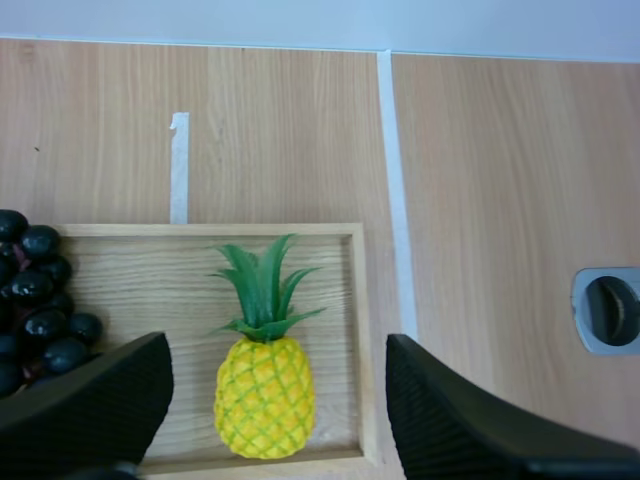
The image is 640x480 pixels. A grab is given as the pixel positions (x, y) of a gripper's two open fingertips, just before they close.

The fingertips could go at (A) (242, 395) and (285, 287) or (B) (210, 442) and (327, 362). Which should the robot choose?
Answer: B

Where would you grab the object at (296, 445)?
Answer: [[207, 341], [321, 338]]

